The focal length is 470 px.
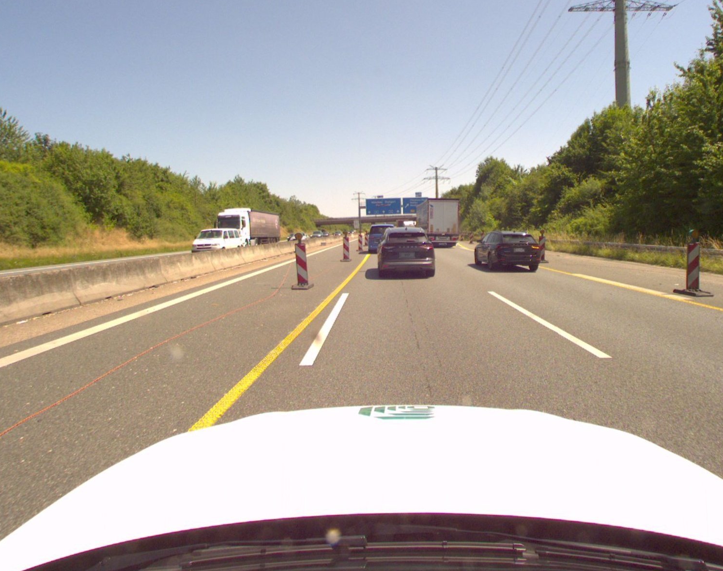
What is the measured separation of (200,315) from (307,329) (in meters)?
2.48

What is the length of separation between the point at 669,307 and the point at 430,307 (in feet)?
14.9

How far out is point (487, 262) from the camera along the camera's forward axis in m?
17.7

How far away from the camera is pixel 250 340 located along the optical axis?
685cm

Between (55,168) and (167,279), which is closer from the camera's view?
(167,279)

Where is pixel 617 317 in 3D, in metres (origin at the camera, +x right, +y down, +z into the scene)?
(4.39, 0.53, 7.88)

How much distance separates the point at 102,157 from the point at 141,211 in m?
7.33

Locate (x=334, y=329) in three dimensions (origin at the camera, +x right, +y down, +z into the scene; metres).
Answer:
(-0.38, 0.64, 7.46)

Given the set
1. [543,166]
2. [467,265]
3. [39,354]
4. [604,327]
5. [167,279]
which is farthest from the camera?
[543,166]

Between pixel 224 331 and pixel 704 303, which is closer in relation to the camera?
pixel 224 331

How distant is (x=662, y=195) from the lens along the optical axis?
24.9 m

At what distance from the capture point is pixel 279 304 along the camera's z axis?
32.9ft

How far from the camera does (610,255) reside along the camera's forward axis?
23380 millimetres

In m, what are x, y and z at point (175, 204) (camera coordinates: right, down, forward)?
(-27.41, -12.14, 70.72)

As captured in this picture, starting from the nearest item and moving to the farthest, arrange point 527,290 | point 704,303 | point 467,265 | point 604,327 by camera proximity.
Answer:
point 604,327 → point 704,303 → point 527,290 → point 467,265

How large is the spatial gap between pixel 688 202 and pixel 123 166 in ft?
204

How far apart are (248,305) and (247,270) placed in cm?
886

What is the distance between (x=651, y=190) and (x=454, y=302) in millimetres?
21708

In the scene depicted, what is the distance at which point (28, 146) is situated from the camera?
2014 inches

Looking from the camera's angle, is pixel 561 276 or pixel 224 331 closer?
pixel 224 331

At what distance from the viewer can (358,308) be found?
9.17 meters

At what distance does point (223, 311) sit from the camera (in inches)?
364

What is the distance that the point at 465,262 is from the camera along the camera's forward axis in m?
21.0
